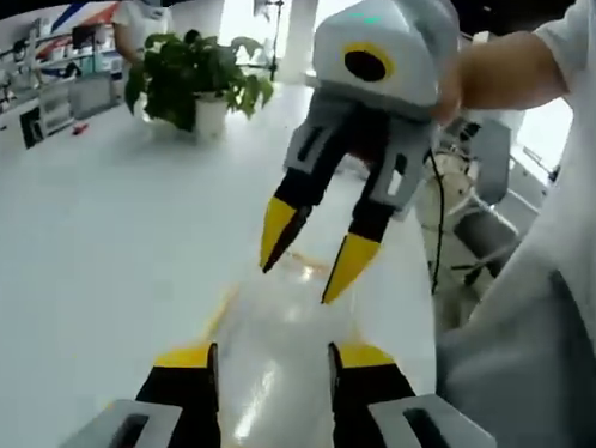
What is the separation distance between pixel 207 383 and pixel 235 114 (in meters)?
0.877

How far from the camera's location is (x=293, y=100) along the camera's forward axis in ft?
3.791

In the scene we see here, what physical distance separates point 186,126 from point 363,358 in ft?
1.973

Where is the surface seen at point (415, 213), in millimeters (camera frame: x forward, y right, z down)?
(485, 244, -21)

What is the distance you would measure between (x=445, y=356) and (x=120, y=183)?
590 millimetres

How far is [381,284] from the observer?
322mm

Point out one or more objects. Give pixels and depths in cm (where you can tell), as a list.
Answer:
- clear plastic food container [274,380]
- potted plant [194,82]: 46.2 cm

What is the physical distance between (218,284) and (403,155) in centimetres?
23.4

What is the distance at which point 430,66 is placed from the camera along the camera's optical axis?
0.097m

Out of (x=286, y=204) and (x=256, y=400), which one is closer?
(x=286, y=204)

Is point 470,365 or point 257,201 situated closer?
point 470,365

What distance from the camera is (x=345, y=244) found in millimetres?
148

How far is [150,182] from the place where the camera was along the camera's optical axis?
41.1cm

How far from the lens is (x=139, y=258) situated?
0.911 feet

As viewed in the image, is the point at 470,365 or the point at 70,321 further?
the point at 470,365

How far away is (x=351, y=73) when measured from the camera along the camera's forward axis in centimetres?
12.1

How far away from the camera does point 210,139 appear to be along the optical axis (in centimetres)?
54.8

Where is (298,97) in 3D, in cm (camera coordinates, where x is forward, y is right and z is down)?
(122.9, 1.4, -66.5)
